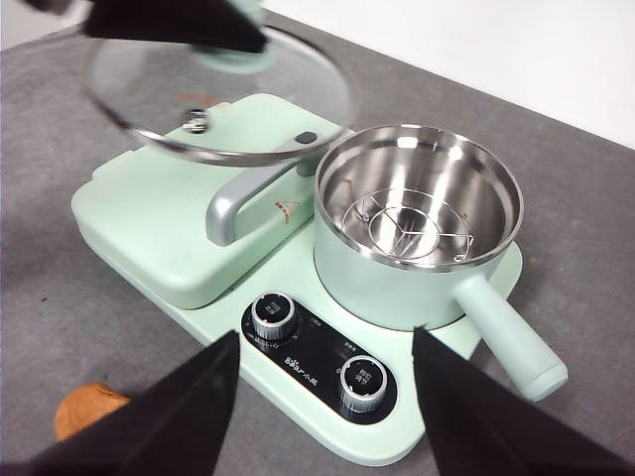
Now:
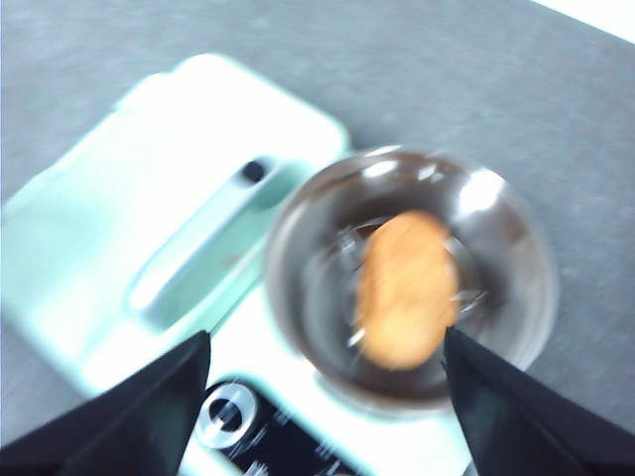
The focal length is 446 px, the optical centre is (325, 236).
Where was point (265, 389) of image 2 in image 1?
[300, 304]
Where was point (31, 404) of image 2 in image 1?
[80, 338]
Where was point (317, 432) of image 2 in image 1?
[343, 334]
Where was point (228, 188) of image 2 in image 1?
[287, 144]
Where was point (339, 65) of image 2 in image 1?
[349, 125]
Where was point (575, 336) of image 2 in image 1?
[544, 304]
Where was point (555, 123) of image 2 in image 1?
[513, 168]
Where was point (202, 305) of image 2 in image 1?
[257, 233]
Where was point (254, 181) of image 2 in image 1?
[305, 143]
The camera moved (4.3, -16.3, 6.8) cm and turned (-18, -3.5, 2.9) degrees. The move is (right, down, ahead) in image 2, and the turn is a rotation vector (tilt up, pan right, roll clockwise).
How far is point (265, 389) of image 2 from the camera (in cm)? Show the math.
Same point in image 1: (300, 304)
Lens distortion: small
With the camera's turn undone = (300, 304) rotated by (18, 3.5, -2.9) degrees = (327, 163)
Disparity in y = 163 - 389 = -226 px
Pixels from centre = 163 - 236 = -73 px
Depth = (focal length × move down - pixels from centre × move ahead) / disparity = (446 × (-16.3) - (-73) × 6.8) / (-226) = (-7269.8 - (-496.4)) / (-226) = -6773.4 / (-226) = 30.0 cm
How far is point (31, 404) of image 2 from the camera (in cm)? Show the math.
Same point in image 1: (80, 338)
Lens distortion: small
With the camera's turn undone = (80, 338) rotated by (18, 3.5, -2.9) degrees = (122, 206)
Disparity in y = 206 - 404 = -198 px
Pixels from centre = 206 - 236 = -30 px
Depth = (focal length × move down - pixels from centre × move ahead) / disparity = (446 × (-16.3) - (-30) × 6.8) / (-198) = (-7269.8 - (-204)) / (-198) = -7065.8 / (-198) = 35.7 cm
